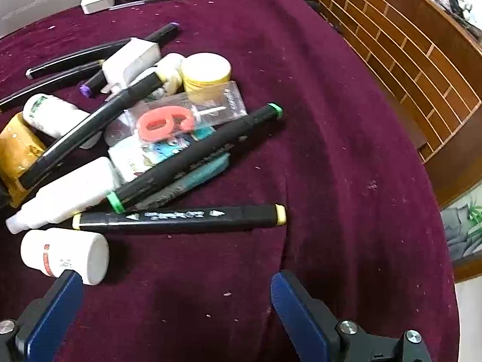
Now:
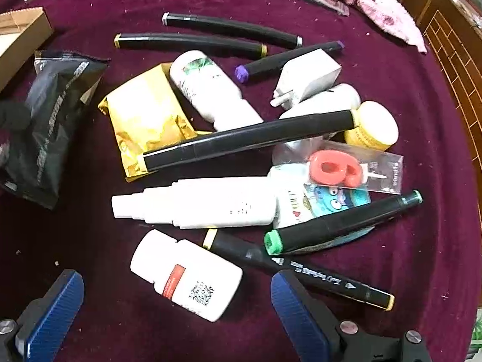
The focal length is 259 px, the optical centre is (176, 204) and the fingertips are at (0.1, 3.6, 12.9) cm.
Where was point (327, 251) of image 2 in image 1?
[190, 193]
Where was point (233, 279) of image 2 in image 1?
[86, 242]
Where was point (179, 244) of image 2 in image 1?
[46, 232]
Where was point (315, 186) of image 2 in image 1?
[153, 145]
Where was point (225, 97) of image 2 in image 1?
[64, 115]
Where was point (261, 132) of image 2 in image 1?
[85, 127]
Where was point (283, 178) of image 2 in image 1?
[121, 152]
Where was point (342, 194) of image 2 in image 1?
[183, 140]
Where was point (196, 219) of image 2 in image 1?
[57, 211]
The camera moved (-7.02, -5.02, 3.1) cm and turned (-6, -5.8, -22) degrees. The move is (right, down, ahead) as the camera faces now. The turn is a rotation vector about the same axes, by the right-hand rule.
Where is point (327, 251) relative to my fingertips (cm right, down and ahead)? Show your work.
In image 1: (190, 193)
Lens distortion: too large to triangulate
Estimated depth ≈ 15.7 cm
Right of the camera ≈ 10.5 cm
Down from the camera ≈ 3.3 cm
From the fingertips = (right, down, depth) - fingertips = (10.5, 3.3, 15.7) - (0.1, 3.6, 12.9) = (10.4, -0.3, 2.8) cm
Between the fingers? no
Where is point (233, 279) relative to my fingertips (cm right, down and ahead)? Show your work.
In image 1: (86, 242)
Lens distortion: too large to triangulate
Estimated depth ≈ 12.7 cm
Right of the camera ≈ 2.9 cm
Down from the camera ≈ 3.8 cm
From the fingertips = (right, down, depth) - fingertips = (2.9, 3.8, 12.7) - (0.1, 3.6, 12.9) = (2.8, 0.2, -0.2) cm
Between the fingers? maybe
